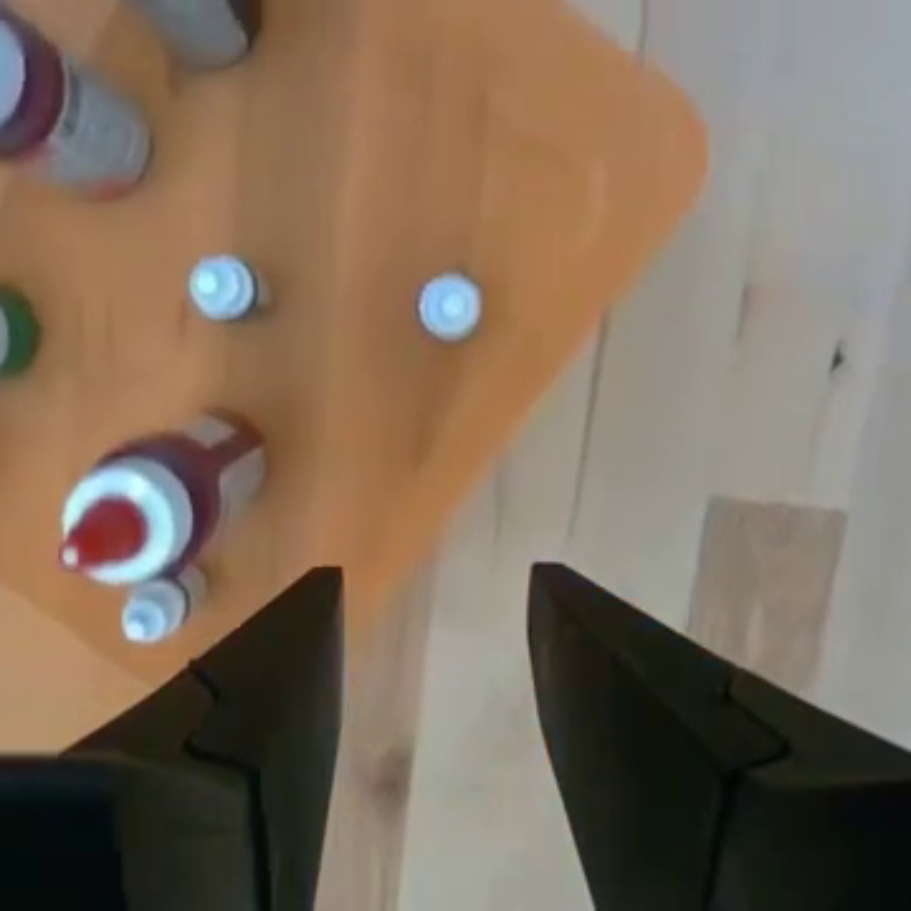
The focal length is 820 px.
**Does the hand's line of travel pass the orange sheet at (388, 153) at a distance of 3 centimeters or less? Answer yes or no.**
no

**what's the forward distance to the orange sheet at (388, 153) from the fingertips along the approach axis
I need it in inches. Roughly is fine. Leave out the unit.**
7

